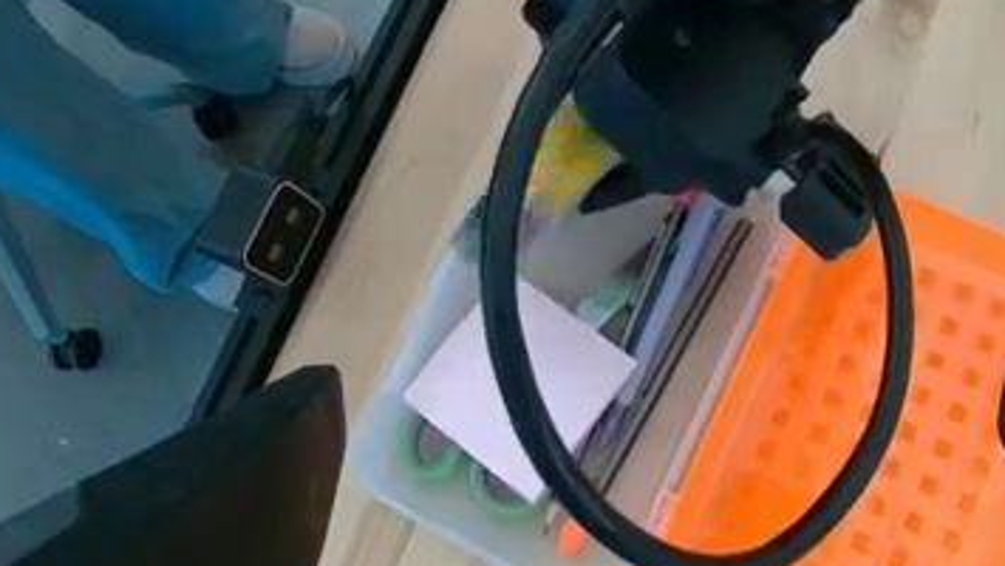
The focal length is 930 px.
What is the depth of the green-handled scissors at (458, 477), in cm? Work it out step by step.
Actual size ~ 5.9 cm
Endpoints: (411, 442), (515, 520)
Size in the image = sqrt((515 - 411)**2 + (520 - 442)**2) = 130 px
Distance = focal length * actual size / size in the image = 930 * 5.9 / 130 = 42.2 cm
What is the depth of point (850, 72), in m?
0.452
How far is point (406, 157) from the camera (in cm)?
46.9
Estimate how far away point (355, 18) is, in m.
1.375
